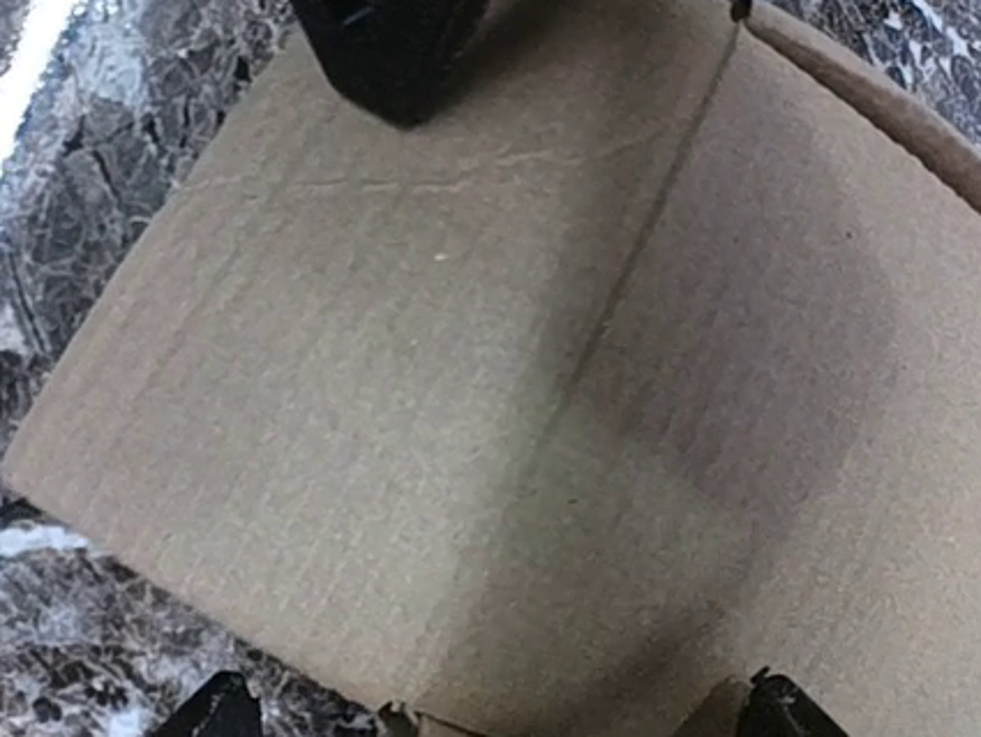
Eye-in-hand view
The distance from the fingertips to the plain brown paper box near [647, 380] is 0.048 meters.
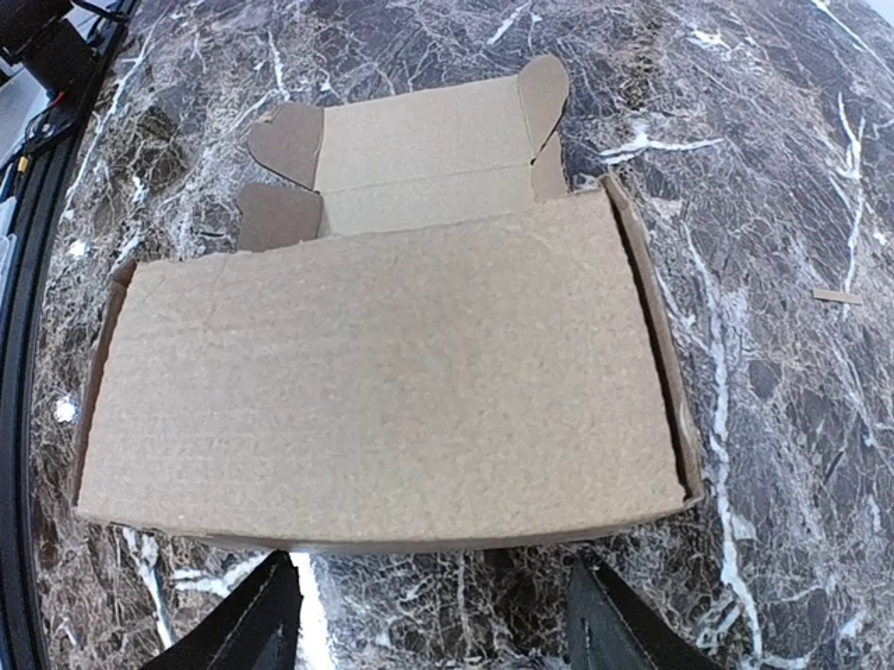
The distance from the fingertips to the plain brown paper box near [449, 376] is 0.051 meters.
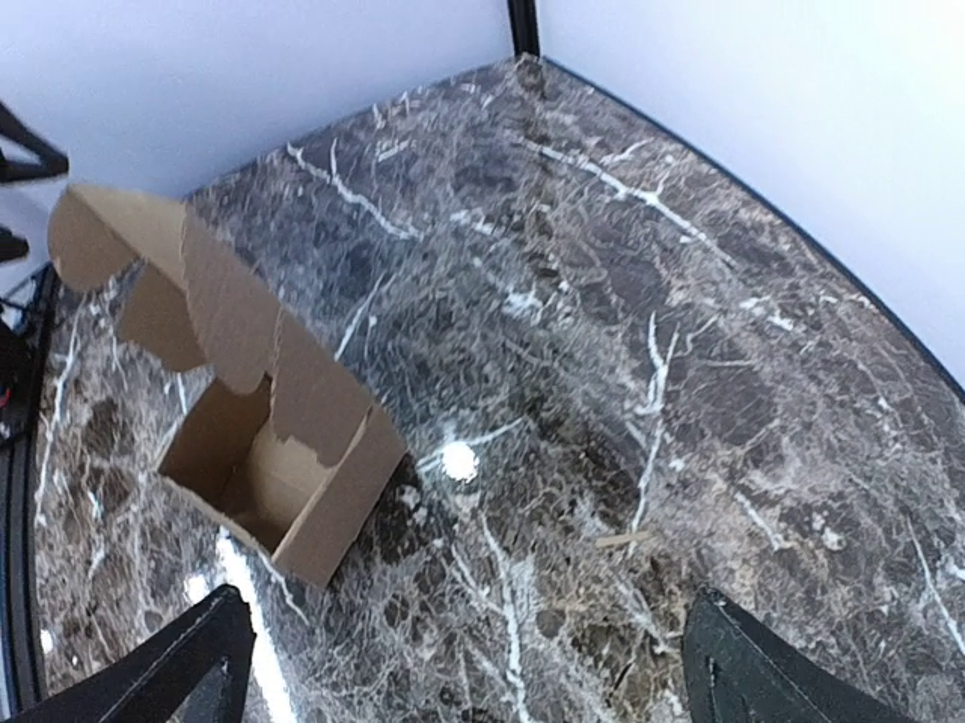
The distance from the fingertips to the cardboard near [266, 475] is 0.267 meters.
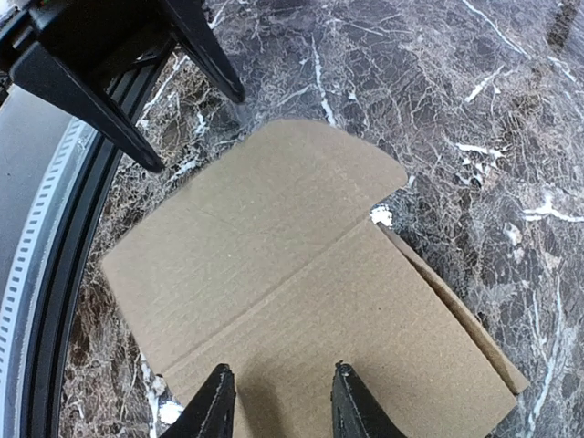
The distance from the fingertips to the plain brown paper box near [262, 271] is 0.039 meters.
